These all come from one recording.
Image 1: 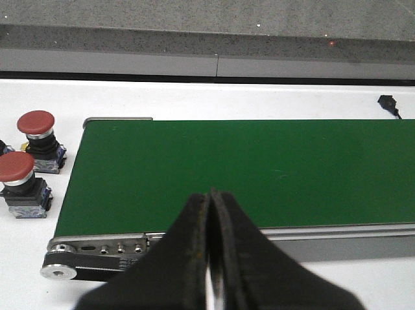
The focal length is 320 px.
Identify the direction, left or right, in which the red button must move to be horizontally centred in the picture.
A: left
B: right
B

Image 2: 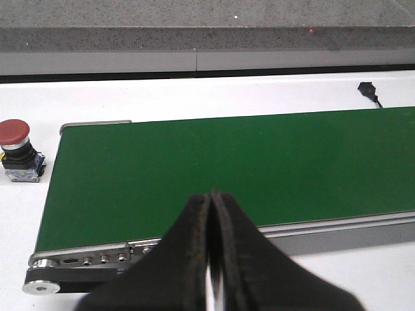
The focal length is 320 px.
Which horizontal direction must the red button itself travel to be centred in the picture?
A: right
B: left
A

